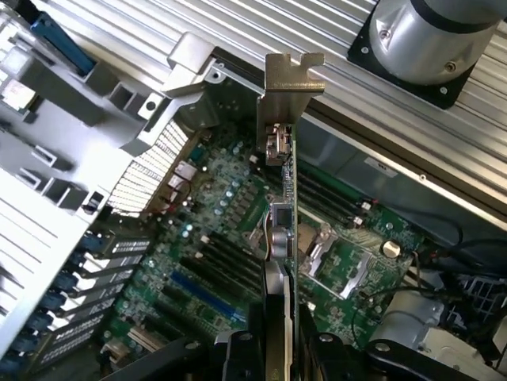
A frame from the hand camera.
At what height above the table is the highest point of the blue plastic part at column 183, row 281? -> ~2.9 cm
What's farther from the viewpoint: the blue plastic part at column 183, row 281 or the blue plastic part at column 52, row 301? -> The blue plastic part at column 183, row 281
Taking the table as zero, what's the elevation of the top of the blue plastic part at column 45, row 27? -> ~13.1 cm
